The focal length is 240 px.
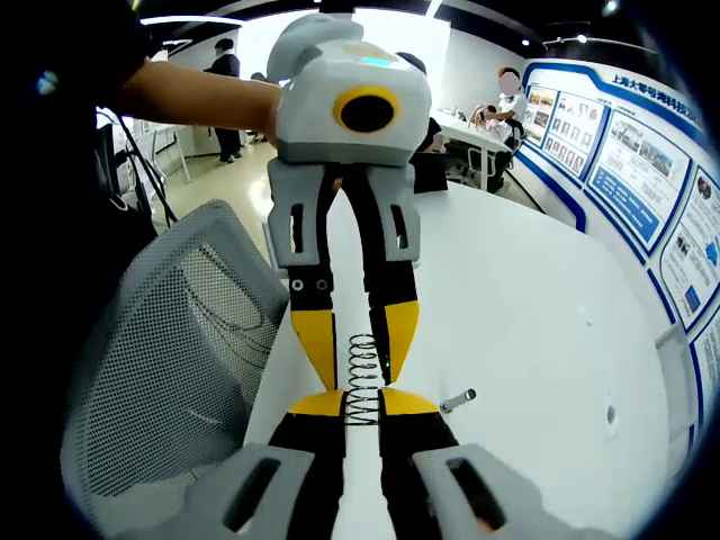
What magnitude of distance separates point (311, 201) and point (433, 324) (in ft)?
0.817

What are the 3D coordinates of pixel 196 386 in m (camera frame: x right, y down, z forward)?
(-0.186, 0.119, 0.194)

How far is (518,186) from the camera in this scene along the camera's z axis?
10.151ft

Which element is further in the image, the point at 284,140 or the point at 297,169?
the point at 297,169

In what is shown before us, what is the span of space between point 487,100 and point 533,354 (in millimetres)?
4500

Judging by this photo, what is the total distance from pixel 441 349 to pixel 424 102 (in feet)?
0.901

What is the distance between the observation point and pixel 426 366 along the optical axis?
268 millimetres

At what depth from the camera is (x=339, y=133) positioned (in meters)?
0.095

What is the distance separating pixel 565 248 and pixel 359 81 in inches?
30.35

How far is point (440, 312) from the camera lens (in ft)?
1.068

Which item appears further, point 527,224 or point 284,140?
point 527,224

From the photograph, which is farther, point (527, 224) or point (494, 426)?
point (527, 224)

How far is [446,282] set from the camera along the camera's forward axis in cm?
36.6

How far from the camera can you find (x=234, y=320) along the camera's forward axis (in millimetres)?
253

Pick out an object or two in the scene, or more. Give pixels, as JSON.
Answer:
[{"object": "grey mesh-backed chair", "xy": [170, 339]}, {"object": "thin silver wire coil spring", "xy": [360, 362]}]

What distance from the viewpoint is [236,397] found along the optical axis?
239 mm

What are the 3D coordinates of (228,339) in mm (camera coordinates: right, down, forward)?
(-161, 72, 244)

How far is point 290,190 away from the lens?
0.383 feet
